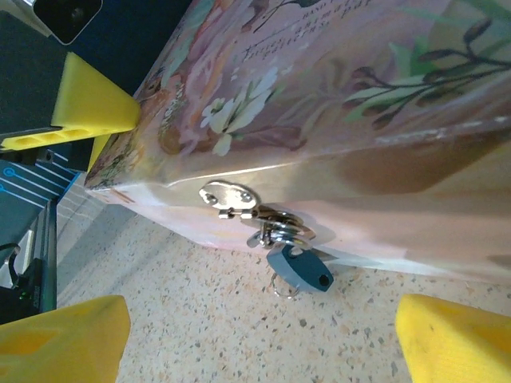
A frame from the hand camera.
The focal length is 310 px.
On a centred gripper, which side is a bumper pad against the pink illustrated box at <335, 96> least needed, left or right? left
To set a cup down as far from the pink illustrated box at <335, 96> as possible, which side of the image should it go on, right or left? left
